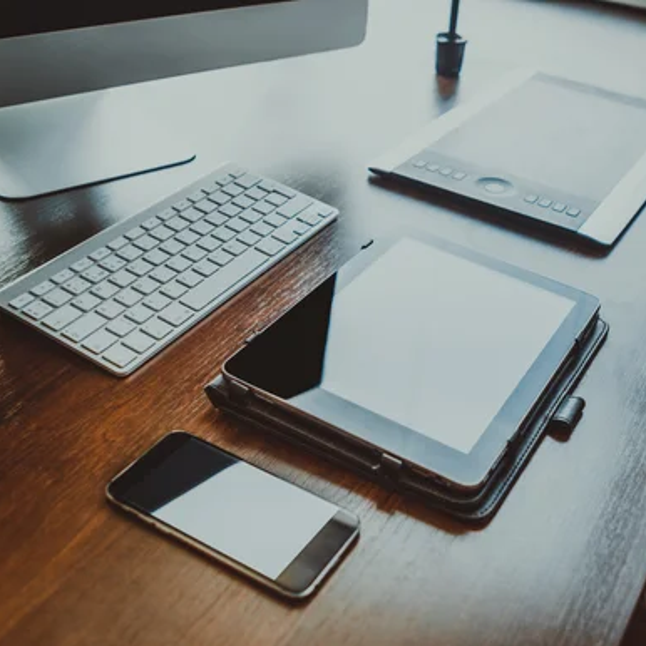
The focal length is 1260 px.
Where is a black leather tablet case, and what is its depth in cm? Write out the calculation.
Location: (400, 472)
Edges: (220, 409), (574, 425)
Size in pixels = sqrt((574 - 220)^2 + (425 - 409)^2) = 354 px
True size ≈ 23.5 cm
Distance = focal length * true size / size in pixels = 1260 * 23.5 / 354 = 83.6 cm
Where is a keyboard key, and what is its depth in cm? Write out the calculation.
Location: (221, 280)
Edges: (166, 320), (261, 253)
Size in pixels = sqrt((261 - 166)^2 + (320 - 253)^2) = 116 px
True size ≈ 8.9 cm
Distance = focal length * true size / size in pixels = 1260 * 8.9 / 116 = 96.7 cm
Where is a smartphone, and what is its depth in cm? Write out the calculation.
Location: (236, 512)
Edges: (126, 469), (340, 556)
Size in pixels = sqrt((340 - 126)^2 + (556 - 469)^2) = 231 px
True size ≈ 14.5 cm
Distance = focal length * true size / size in pixels = 1260 * 14.5 / 231 = 79.1 cm
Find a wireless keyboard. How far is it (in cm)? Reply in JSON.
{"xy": [161, 266], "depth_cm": 95.9}
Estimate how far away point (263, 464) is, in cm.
83.0
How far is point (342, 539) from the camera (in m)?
0.79
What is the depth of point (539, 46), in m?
1.41
